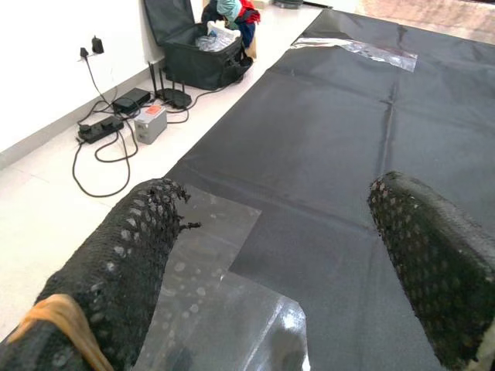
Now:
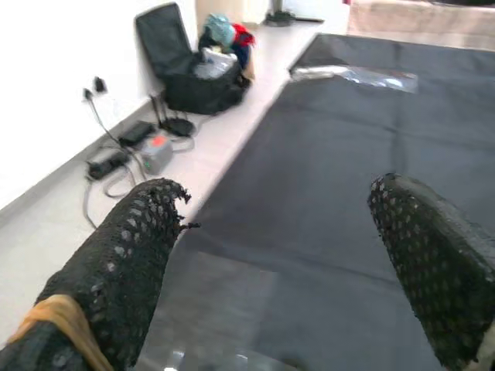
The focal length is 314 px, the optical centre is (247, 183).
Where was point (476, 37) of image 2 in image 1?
[481, 33]
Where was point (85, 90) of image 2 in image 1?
[83, 50]
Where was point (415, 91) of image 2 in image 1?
[415, 70]
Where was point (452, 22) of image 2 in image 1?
[458, 16]
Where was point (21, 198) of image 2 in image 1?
[7, 152]
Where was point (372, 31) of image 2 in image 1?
[379, 17]
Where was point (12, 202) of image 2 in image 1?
out of view
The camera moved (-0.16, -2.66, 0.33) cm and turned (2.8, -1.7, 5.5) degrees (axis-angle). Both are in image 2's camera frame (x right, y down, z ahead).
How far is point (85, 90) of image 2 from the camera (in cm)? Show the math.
Match in image 1: (83, 50)
Lens distortion: small
Without the rotation = (83, 50) rotated by (-2.8, 1.7, -5.5) degrees = (87, 85)
Shift in y = 85 - 90 = -5 px, too small to triangulate
Depth ~ 125.9 cm
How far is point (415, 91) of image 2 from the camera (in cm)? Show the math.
Match in image 1: (415, 70)
Lens distortion: small
Without the rotation = (415, 70) rotated by (-2.8, 1.7, -5.5) degrees = (413, 70)
Shift in y = 70 - 91 = -21 px
Pixels from centre = 70 - 183 = -113 px
Depth = (focal length * move down - pixels from centre * move ahead) / shift = (314 * (-2.66) - (-113) * 0.33) / (-21) = (-835.24 - (-37.29)) / (-21) = -797.95 / (-21) = 38.0 cm
